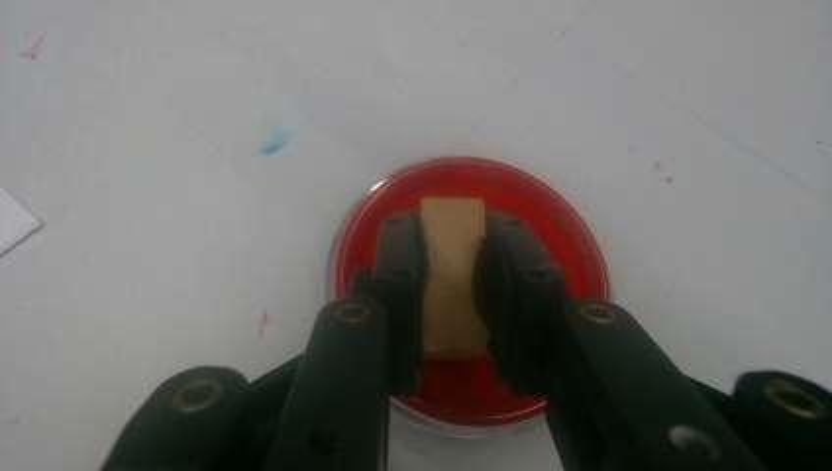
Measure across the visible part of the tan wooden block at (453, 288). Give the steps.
True size ≈ 3.7 cm
Endpoints: (452, 198), (454, 359)
Size in the image = √((454 − 452)² + (359 − 198)²) = 161 px
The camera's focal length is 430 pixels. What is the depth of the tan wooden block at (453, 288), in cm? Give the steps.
Depth = focal length × true size ÷ size in the image = 430 × 3.7 ÷ 161 = 9.9 cm
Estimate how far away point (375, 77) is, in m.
0.16
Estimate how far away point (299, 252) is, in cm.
13.1
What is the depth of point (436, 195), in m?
0.13
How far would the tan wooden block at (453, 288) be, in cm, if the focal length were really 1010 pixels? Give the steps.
Depth = focal length × true size ÷ size in the image = 1010 × 3.7 ÷ 161 = 23.2 cm
